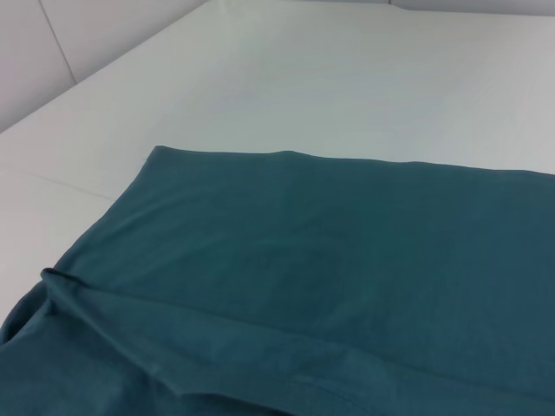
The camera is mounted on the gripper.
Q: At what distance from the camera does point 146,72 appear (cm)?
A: Estimated at 89.6 cm.
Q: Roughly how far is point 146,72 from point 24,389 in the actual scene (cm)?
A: approx 61.6 cm
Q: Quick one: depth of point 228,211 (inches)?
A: That's 21.5 in.
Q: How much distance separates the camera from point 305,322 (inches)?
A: About 16.3 in from the camera.
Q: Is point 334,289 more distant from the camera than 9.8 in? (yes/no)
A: Yes.
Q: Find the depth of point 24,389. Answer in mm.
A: Around 405 mm.
